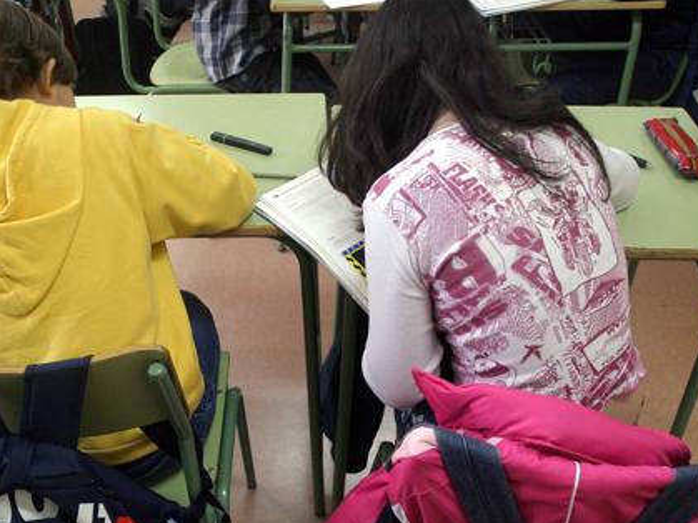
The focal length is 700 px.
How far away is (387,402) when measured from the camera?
1079mm

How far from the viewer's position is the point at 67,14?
3.30 m

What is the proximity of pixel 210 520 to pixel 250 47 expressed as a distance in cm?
154

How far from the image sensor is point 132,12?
278 centimetres

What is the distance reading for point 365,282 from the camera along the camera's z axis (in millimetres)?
1058

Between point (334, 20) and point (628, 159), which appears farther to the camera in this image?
point (334, 20)

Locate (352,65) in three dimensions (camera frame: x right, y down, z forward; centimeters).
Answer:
(0, -29, 103)

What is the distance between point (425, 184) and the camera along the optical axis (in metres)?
0.87

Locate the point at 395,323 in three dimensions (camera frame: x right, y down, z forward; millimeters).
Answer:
(62, 84, 946)

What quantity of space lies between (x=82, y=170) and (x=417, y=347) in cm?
51

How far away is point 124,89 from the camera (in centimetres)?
269

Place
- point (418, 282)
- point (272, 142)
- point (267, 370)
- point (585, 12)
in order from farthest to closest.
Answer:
point (585, 12) > point (267, 370) > point (272, 142) > point (418, 282)

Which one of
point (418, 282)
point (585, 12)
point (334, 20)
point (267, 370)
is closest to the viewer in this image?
point (418, 282)

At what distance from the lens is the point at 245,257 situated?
2298mm

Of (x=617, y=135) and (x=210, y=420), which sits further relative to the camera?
(x=617, y=135)

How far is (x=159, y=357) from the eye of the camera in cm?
78

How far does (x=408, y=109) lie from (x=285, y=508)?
1.00 meters

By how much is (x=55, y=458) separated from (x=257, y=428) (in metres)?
0.95

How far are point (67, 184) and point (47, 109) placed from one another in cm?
13

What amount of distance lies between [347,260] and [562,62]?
164 cm

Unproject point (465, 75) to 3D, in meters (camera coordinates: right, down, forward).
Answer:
(0.16, -0.25, 0.97)

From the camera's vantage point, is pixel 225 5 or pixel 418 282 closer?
pixel 418 282

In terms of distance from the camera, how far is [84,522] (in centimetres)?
84
